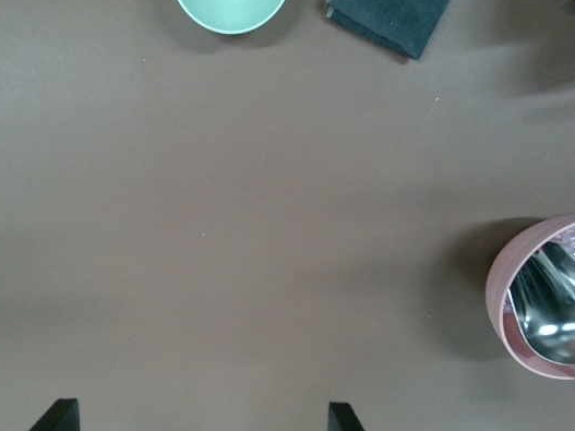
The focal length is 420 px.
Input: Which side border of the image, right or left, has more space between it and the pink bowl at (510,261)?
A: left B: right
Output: A: left
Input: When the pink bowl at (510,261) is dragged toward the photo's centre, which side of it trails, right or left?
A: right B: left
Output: A: right
